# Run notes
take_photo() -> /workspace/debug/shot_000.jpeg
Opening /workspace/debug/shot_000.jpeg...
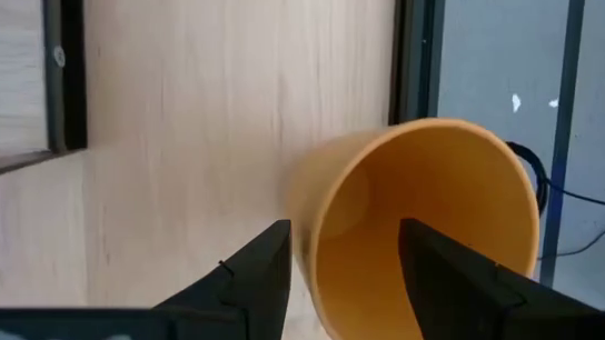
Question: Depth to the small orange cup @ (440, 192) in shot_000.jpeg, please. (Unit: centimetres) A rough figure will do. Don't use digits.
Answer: Fifteen centimetres

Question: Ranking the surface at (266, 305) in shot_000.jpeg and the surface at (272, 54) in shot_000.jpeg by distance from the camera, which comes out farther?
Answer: The surface at (272, 54) in shot_000.jpeg

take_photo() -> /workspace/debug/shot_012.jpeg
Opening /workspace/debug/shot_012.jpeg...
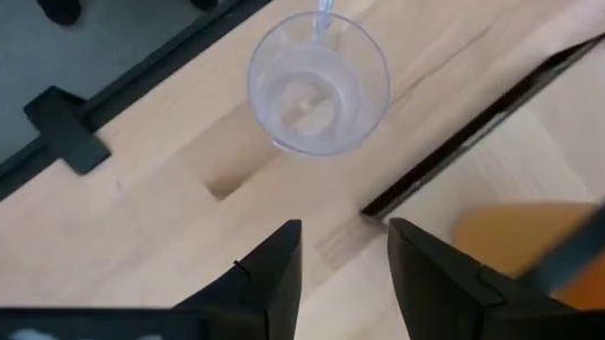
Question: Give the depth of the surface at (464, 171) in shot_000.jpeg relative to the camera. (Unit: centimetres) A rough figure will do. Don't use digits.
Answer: Thirteen centimetres

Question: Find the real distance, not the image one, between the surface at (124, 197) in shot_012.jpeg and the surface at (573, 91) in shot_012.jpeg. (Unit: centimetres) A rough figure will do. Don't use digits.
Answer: Thirty-two centimetres

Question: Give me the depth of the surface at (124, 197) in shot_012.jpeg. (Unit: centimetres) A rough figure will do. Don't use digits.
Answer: Twenty-six centimetres

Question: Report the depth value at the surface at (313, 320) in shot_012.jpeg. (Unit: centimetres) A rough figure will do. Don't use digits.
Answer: Twenty-seven centimetres

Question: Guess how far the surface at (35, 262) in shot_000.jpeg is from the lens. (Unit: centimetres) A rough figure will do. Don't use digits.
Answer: Seventeen centimetres

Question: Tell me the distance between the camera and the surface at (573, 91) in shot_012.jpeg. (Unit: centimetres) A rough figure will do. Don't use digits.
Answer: Twenty-four centimetres

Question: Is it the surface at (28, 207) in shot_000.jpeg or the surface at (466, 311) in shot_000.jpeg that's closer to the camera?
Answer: The surface at (466, 311) in shot_000.jpeg

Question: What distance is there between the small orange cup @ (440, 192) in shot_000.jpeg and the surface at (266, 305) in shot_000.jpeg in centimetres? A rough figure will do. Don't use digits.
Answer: Eleven centimetres

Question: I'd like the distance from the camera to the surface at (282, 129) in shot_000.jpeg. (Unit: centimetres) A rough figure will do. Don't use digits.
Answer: Twenty centimetres

